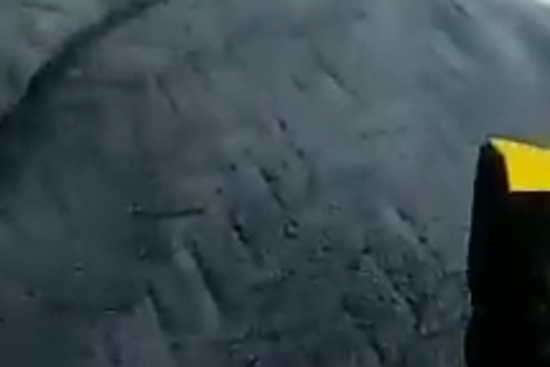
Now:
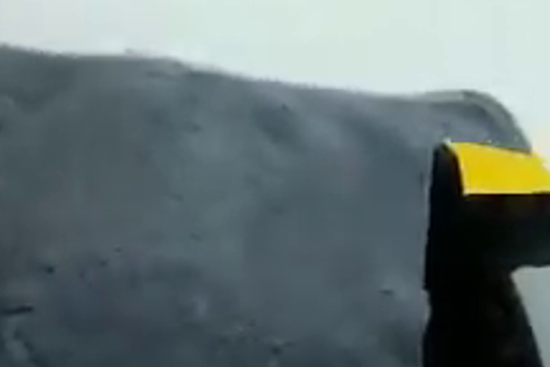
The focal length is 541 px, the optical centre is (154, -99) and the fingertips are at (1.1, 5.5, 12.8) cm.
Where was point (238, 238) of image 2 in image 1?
[415, 140]
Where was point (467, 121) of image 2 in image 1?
out of view
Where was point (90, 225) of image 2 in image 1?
[263, 112]
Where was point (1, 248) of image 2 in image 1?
[166, 129]
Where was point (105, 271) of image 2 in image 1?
[282, 165]
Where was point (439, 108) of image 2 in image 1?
out of view
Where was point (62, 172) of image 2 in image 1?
[228, 54]
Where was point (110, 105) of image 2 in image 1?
out of view
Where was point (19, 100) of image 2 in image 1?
out of view
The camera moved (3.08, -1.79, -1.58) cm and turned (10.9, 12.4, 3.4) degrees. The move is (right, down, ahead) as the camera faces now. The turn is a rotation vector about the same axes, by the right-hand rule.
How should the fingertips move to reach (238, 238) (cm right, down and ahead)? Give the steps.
Match in image 1: (415, 140)
Lens distortion: too large to triangulate
Depth ≈ 17.0 cm
Right of the camera ≈ 3.1 cm
Down from the camera ≈ 12.4 cm
From the fingertips = (right, down, depth) - fingertips = (3.1, 12.4, 17.0) - (1.1, 5.5, 12.8) = (2.0, 6.9, 4.2) cm
Would the fingertips close on that exact spot? no
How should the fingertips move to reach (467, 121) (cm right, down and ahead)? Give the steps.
Match in image 1: out of view, so can't triangulate
Depth ≈ 22.2 cm
Right of the camera ≈ 15.7 cm
Down from the camera ≈ 11.0 cm
From the fingertips = (right, down, depth) - fingertips = (15.7, 11.0, 22.2) - (1.1, 5.5, 12.8) = (14.6, 5.5, 9.4) cm
Would the fingertips close on that exact spot? no
